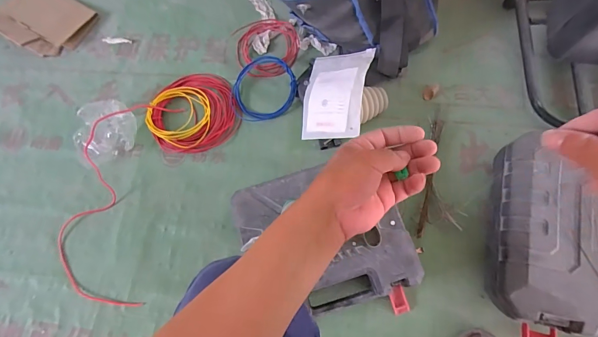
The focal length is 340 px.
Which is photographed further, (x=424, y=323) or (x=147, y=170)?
(x=147, y=170)

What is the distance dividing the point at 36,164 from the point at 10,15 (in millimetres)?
369

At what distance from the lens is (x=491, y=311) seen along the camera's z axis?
623 millimetres

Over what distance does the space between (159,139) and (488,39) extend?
76.6 centimetres

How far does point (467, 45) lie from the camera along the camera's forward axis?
77.3cm

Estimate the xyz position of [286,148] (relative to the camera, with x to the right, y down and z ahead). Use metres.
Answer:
(-0.027, -0.043, 0.747)

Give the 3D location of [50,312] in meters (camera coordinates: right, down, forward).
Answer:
(-0.497, 0.288, 0.686)

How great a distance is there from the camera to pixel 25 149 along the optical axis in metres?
0.771

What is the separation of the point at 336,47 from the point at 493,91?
35.6 cm

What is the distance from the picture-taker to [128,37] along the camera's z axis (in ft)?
2.742

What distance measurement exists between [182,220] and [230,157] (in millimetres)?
164

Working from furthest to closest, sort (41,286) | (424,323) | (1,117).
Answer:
1. (1,117)
2. (41,286)
3. (424,323)

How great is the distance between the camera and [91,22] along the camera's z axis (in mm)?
839

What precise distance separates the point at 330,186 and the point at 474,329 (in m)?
0.497

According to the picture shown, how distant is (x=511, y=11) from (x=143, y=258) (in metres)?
0.967

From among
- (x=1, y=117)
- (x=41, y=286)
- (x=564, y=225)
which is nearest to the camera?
(x=564, y=225)

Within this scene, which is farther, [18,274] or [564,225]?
[18,274]

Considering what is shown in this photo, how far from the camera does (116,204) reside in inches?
28.55

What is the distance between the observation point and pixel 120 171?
754 mm

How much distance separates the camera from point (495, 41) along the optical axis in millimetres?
766

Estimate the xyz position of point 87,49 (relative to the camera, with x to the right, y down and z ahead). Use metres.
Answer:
(-0.510, -0.287, 0.825)

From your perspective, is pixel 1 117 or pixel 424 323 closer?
pixel 424 323

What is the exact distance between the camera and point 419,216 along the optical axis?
67.4 cm
